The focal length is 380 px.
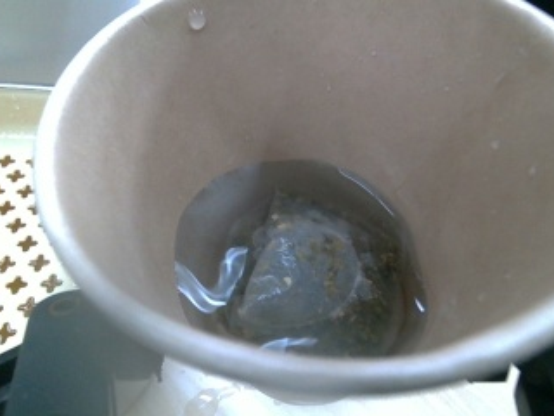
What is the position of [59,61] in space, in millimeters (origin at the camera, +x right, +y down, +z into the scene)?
(-112, -75, 187)

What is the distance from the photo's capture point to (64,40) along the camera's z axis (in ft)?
0.60

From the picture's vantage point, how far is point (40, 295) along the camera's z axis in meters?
0.14

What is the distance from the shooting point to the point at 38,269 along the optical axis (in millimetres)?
147

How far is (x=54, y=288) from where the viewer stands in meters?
0.14

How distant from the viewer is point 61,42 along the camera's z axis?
0.596ft

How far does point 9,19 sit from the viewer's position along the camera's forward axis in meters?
0.16

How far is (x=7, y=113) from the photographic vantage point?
175 mm

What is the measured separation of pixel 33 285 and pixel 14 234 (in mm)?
27

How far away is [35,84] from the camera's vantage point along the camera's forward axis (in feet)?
0.57

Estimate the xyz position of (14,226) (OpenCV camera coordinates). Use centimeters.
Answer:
(-11.3, 0.8, 15.6)

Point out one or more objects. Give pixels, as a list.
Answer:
- cup (328,104)
- wet tea bag (302,267)
